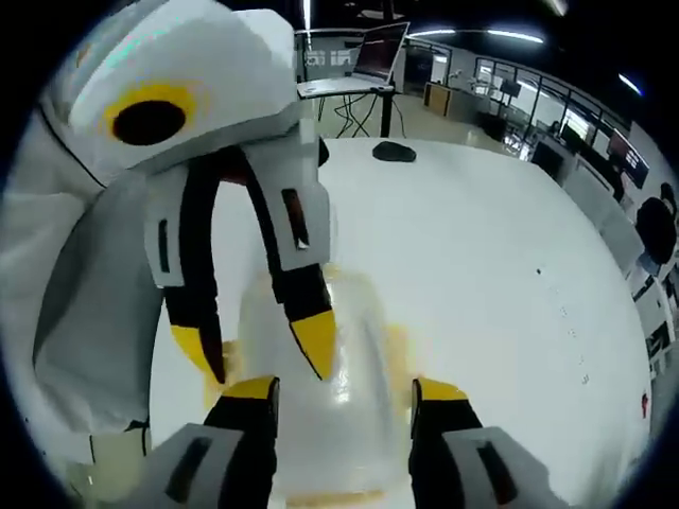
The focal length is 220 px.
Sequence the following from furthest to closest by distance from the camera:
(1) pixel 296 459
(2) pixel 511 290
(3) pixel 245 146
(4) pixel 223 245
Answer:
(4) pixel 223 245, (2) pixel 511 290, (1) pixel 296 459, (3) pixel 245 146

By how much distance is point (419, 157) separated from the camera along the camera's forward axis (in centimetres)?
47.6

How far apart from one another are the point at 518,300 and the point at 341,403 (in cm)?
27.2

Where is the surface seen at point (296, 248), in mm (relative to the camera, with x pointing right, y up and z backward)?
(-19, 10, -95)

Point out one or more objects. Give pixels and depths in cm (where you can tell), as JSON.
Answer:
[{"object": "container", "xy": [340, 425], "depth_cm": 17.2}, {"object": "laptop", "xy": [377, 53]}, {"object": "dark mouse", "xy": [394, 151], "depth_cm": 44.7}]

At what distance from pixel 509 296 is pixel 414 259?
15.4 centimetres

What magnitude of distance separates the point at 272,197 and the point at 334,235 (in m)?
0.225

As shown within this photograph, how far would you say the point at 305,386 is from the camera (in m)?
0.195

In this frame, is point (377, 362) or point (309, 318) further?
point (377, 362)

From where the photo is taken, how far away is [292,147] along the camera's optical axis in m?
0.081

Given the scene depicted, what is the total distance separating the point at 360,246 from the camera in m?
0.299

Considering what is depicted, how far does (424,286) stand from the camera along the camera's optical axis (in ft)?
0.855

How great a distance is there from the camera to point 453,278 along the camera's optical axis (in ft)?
0.877

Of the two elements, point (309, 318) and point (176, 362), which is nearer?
point (309, 318)

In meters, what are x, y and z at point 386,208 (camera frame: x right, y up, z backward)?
(0.074, 0.102, -0.348)

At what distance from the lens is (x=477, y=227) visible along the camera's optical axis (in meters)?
0.327

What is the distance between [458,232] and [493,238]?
7.3 centimetres

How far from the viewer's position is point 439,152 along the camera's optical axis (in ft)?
1.675
